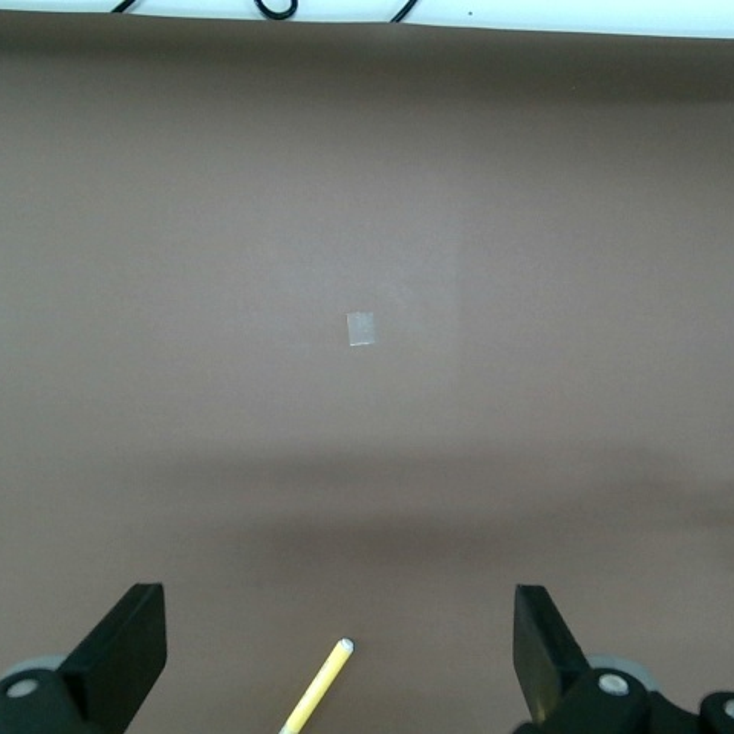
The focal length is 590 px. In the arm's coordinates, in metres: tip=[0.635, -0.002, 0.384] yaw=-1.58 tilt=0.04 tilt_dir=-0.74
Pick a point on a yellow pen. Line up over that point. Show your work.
Yellow pen: at (340, 653)
Spot straight below the gripper: (355, 417)
Offset right in the image ≈ -0.020 m
Offset up in the image ≈ -0.220 m
Image right, in the arm's axes = (cos(yaw), sin(yaw)) = (cos(-1.58), sin(-1.58)) = (-0.009, -1.000)
Image up, in the arm's axes = (-sin(yaw), cos(yaw)) = (1.000, -0.009)
Move = offset right · image right + offset up · image up = -0.020 · (-0.009, -1.000) + (-0.220) · (1.000, -0.009) = (-0.220, 0.022) m
Target = tip + move = (0.635, -0.002) + (-0.220, 0.022) = (0.415, 0.020) m
Length of the move = √((-0.220)² + 0.022²) = 0.221 m
Already lined up (within 0.02 m)? 0.221 ≥ 0.02, so no
